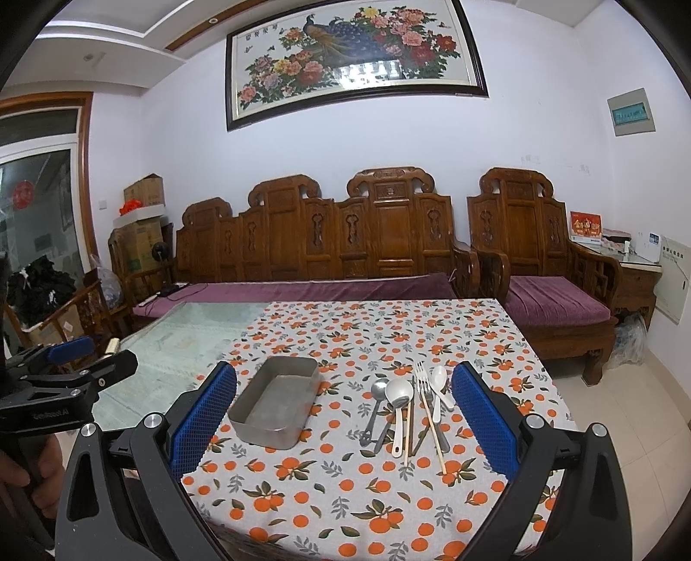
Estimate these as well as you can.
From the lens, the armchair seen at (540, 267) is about 1.27 m away.
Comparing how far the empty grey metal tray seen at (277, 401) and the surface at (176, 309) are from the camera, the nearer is the empty grey metal tray seen at (277, 401).
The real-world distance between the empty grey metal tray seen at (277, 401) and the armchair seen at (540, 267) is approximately 1.57 m.
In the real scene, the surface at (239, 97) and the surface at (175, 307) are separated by 1.54 m, point to point.
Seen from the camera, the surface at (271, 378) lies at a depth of 0.56 m.
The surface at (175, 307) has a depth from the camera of 1.07 m.
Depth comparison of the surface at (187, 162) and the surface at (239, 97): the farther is the surface at (187, 162).
